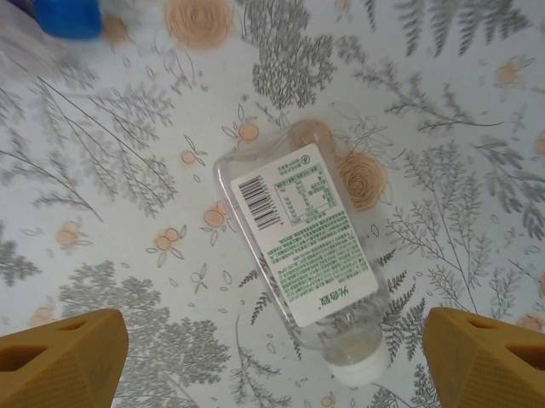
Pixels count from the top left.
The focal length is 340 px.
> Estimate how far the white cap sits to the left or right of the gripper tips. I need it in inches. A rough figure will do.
Should be 2 inches to the right.
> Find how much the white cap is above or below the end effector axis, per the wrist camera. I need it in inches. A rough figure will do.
Go 4 inches down.
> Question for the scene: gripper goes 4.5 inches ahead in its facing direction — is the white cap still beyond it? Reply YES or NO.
NO
